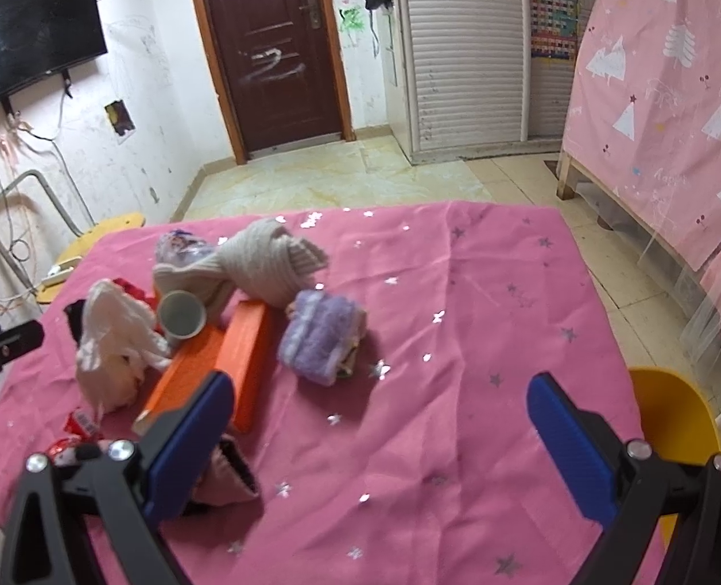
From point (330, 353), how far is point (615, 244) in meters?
1.626

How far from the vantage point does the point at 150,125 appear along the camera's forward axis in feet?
5.448

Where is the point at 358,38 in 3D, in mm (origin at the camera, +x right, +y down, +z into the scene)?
(-38, -1700, 1921)

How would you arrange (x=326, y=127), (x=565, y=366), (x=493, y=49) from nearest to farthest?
(x=565, y=366) → (x=493, y=49) → (x=326, y=127)

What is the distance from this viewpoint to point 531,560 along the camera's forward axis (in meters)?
0.119

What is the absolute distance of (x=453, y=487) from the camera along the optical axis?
0.154 meters

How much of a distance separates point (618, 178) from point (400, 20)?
129.7 centimetres

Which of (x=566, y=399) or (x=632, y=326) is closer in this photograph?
(x=566, y=399)

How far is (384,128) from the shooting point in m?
2.420

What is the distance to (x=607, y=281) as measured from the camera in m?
1.166

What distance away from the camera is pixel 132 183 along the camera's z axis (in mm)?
1488

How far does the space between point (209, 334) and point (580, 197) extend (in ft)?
6.314

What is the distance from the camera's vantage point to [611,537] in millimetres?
40

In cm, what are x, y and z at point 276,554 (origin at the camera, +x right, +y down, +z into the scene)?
(-4.4, 13.3, 13.9)

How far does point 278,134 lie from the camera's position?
240.3 cm

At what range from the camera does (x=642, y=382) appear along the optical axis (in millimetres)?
283

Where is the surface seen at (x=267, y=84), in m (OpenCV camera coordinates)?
(-0.679, -1.458, 2.118)

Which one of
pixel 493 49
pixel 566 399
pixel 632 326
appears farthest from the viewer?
pixel 493 49

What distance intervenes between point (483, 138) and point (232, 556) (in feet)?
7.358

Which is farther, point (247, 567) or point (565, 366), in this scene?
point (565, 366)

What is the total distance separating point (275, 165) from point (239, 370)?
238.3cm

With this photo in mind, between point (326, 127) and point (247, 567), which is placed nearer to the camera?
point (247, 567)

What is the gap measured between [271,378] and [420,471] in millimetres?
111
